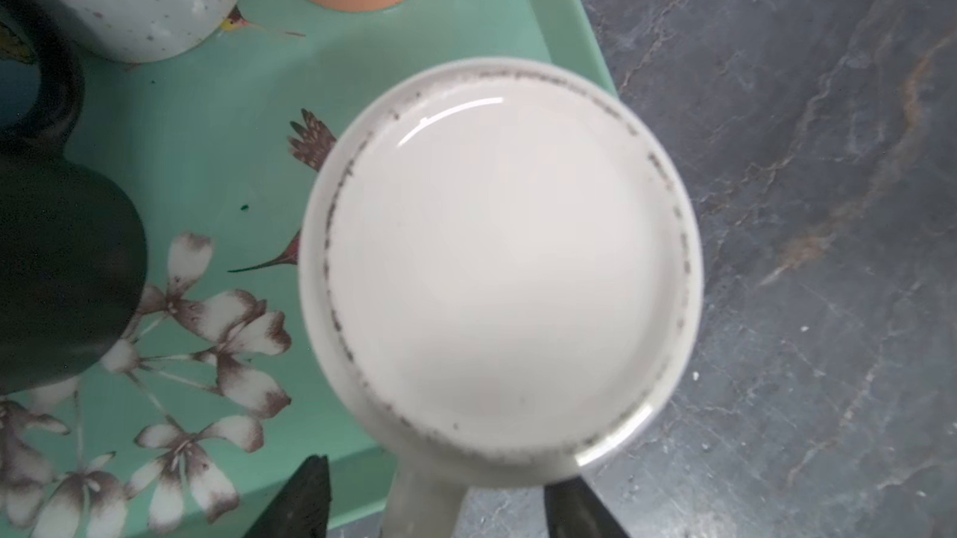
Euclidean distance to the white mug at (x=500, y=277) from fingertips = 0.048 m
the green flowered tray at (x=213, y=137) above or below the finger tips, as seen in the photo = above
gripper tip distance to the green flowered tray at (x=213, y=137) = 0.146 m
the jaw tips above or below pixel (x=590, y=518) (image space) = above
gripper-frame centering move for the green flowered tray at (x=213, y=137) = left 0.091 m; up 0.049 m
